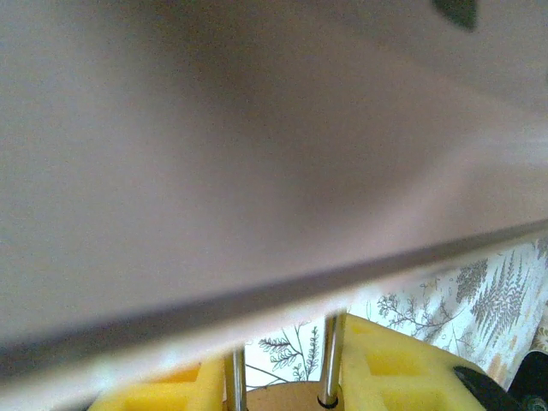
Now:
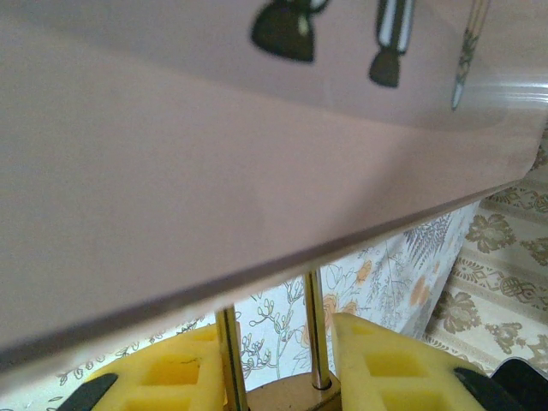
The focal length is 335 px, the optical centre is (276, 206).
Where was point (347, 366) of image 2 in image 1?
on the gripper
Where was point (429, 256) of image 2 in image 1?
[503, 332]
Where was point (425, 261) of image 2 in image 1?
[499, 338]
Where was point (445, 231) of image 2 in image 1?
[520, 303]
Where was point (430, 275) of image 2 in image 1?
[506, 352]
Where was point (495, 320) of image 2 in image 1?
out of view
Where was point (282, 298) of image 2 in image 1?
hidden
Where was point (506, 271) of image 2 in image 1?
out of view
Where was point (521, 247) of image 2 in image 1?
out of view
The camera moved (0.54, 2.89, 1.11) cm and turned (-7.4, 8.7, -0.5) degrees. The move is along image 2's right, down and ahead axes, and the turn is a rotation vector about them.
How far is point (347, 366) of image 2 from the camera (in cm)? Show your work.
Same point in image 1: it moves with the camera, so can't triangulate
Estimated depth ~ 6.3 cm
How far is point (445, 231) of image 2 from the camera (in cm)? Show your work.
Same point in image 1: (520, 303)
Lens distortion: small
With the camera's turn undone = (520, 303) rotated by (7.4, -8.7, 0.5) degrees = (444, 253)
Disparity in y = 253 - 231 = 22 px
Pixels from centre = 253 - 206 = 47 px
Depth = (focal length * move down - pixels from centre * move ahead) / disparity = (335 * 2.89 - 47 * 1.11) / 22 = (968.15 - 52.17) / 22 = 915.98 / 22 = 41.6 cm
